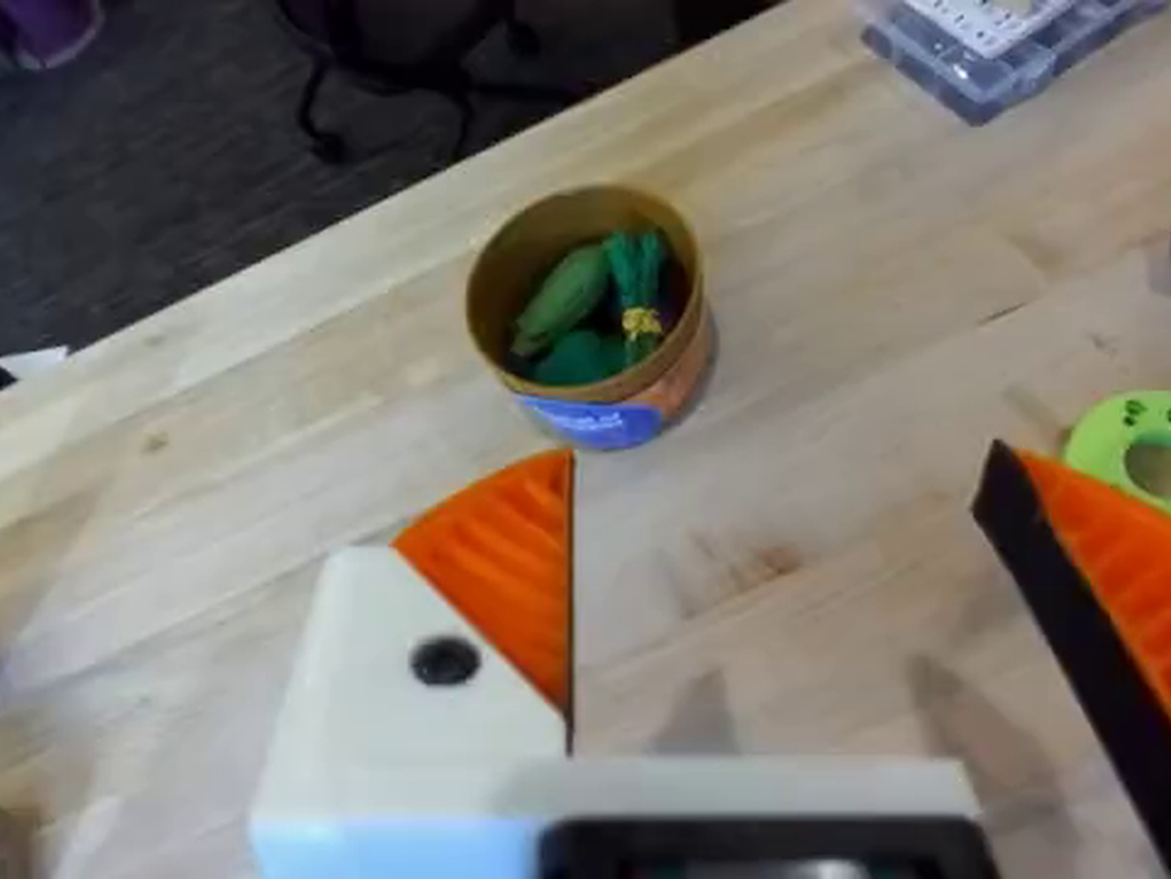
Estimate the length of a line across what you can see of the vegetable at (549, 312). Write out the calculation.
Physical span ≈ 8.3 cm
Edges: (510, 352), (607, 255)
Span in the image = √((607 − 510)² + (352 − 255)²) = 137 px
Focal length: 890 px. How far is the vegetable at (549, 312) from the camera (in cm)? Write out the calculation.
Depth = focal length × physical span / span in the image = 890 × 8.3 / 137 = 53.9 cm
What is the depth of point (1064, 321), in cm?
51.4
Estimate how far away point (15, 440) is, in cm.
70.0
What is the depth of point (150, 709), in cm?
57.0
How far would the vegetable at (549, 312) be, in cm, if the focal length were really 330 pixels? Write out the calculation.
Depth = focal length × physical span / span in the image = 330 × 8.3 / 137 = 20.0 cm
